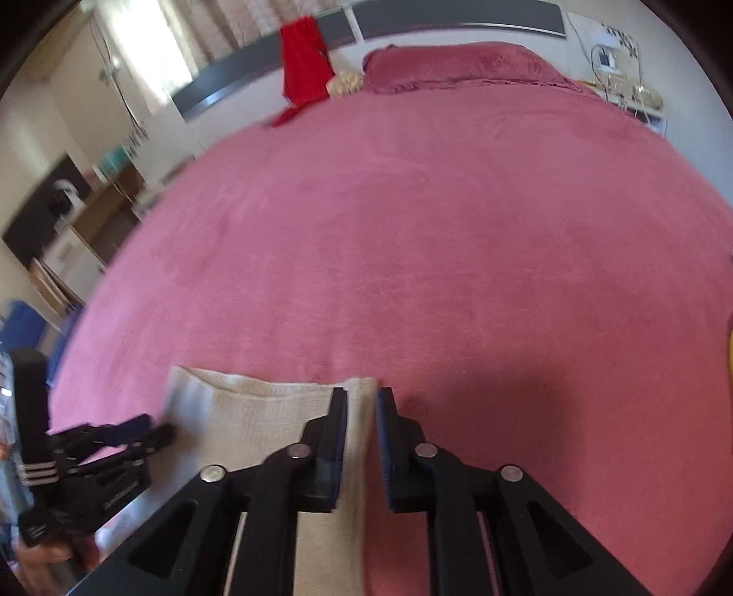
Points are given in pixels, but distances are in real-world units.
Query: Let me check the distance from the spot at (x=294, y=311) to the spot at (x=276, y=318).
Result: Looks like 0.6 inches.
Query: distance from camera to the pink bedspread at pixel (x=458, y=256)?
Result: Close to 7.9 inches.
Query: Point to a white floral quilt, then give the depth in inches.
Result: I don't see the white floral quilt anywhere in the frame.
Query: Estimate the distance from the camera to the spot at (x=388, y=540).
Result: Looks like 4.3 inches.
